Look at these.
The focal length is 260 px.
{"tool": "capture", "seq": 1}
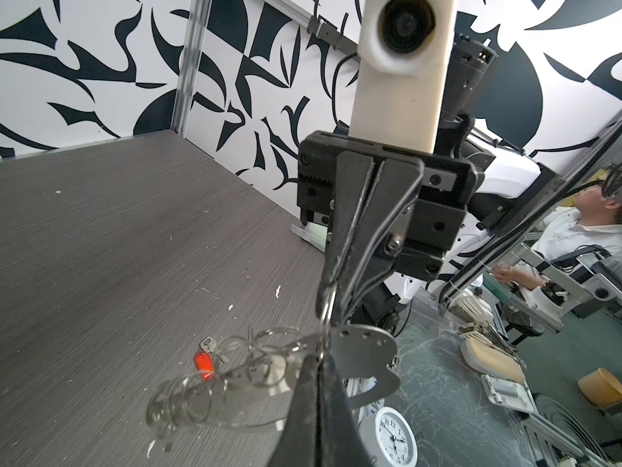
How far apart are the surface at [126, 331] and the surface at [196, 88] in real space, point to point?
28.0 inches
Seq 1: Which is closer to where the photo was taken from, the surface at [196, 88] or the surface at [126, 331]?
the surface at [126, 331]
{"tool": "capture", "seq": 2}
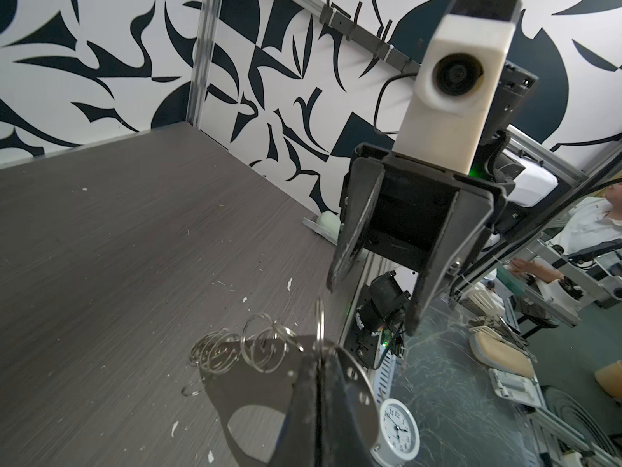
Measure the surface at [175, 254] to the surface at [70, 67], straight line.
16.3 inches
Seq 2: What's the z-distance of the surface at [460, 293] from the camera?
31.8 inches
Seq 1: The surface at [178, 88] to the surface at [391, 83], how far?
35.1 inches
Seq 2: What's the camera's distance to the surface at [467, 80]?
4.9 inches
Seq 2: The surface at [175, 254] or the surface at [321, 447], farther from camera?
the surface at [175, 254]
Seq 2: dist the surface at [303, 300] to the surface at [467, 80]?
20.4 inches
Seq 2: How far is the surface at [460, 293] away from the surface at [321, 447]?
34.9 inches
